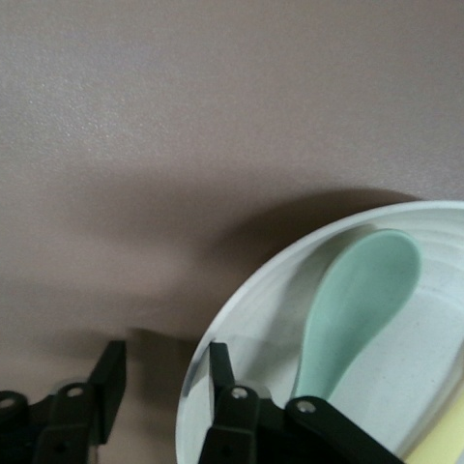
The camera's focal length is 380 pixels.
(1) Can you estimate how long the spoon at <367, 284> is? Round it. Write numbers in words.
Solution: three inches
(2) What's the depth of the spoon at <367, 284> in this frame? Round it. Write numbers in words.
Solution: six inches
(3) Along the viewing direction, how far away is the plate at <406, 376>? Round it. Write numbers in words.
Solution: seven inches
